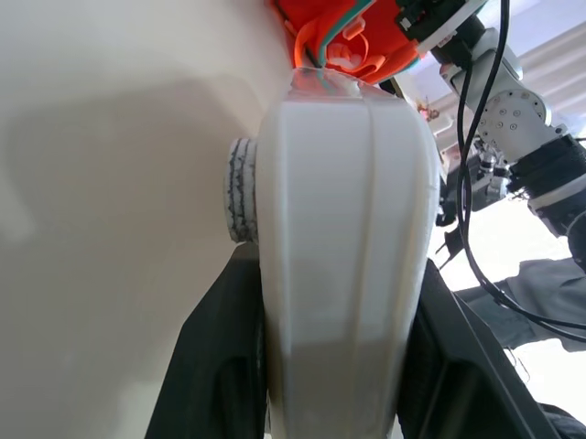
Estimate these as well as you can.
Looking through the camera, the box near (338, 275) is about 2.2 inches away.
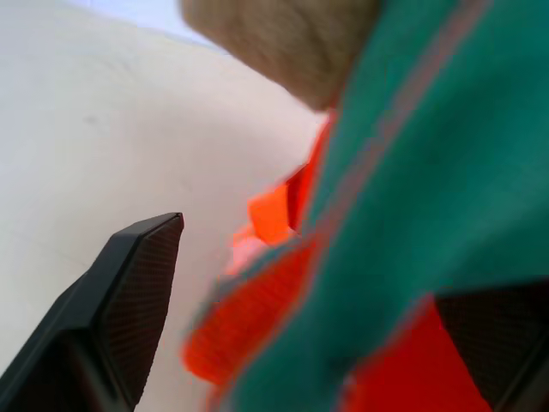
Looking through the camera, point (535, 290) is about 2.4 inches away.
